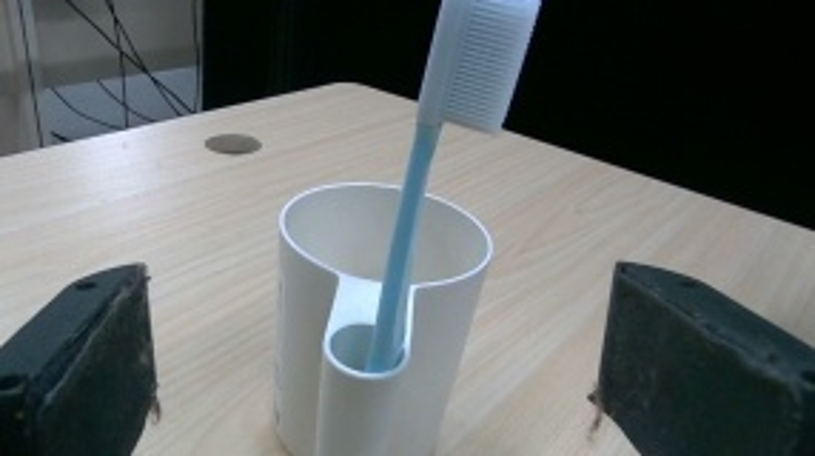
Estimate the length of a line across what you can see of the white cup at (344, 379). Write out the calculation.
Real size ≈ 6.5 cm
Endpoints: (274, 377), (451, 384)
Size in the image = √((451 - 274)² + (384 - 377)²) = 177 px
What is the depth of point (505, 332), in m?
0.335
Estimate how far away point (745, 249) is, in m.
0.449
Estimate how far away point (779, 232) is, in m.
0.480
